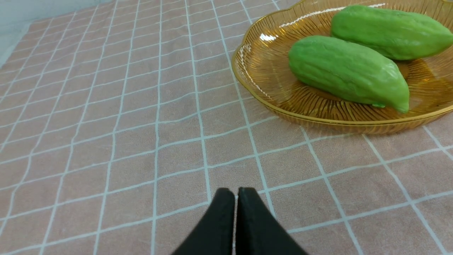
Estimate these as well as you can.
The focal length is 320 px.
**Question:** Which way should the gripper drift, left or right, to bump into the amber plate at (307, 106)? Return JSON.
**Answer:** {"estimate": "right"}

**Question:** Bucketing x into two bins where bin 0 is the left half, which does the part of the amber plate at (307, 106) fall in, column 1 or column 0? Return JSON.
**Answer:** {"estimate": "column 1"}

